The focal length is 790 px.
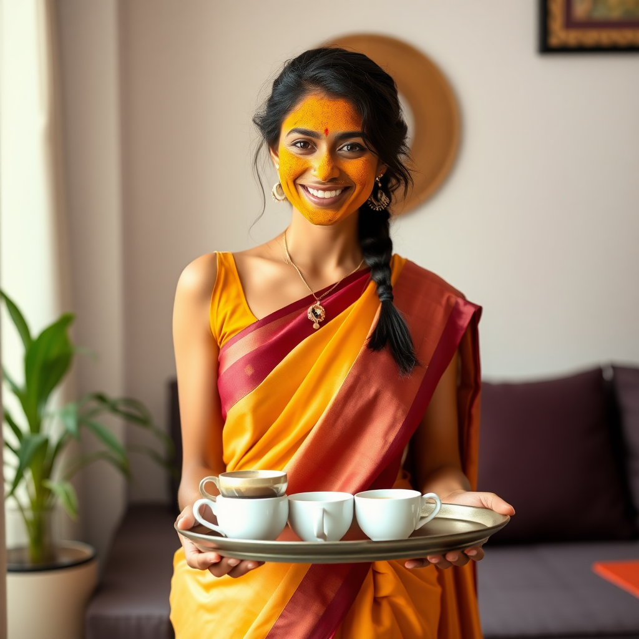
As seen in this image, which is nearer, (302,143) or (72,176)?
(302,143)

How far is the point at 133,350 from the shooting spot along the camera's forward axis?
3.03m

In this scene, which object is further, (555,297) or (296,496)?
(555,297)

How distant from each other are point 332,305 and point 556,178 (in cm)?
201

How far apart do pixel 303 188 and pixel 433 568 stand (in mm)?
634

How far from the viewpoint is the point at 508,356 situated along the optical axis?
3094 millimetres

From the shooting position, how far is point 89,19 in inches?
111

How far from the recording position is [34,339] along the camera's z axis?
2.56 m

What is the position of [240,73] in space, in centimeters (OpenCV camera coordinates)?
(-30, -92, 297)

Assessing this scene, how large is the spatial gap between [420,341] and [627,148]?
2128 millimetres

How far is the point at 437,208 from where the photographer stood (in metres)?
3.04

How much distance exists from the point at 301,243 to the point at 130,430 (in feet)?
6.21

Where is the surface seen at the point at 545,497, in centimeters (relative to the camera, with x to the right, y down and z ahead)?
(75, 59, 263)

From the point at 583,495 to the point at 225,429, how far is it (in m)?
1.78

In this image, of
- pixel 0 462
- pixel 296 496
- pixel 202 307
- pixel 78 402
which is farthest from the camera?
pixel 78 402

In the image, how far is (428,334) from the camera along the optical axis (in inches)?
53.2

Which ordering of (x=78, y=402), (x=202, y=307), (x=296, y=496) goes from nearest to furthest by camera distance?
(x=296, y=496) < (x=202, y=307) < (x=78, y=402)

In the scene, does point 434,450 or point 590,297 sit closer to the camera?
point 434,450

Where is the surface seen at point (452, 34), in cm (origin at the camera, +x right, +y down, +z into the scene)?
(50, -107, 299)

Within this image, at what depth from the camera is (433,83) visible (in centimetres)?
297

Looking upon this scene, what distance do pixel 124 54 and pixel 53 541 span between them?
1753mm

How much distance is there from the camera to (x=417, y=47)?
9.78 ft

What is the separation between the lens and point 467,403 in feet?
4.67
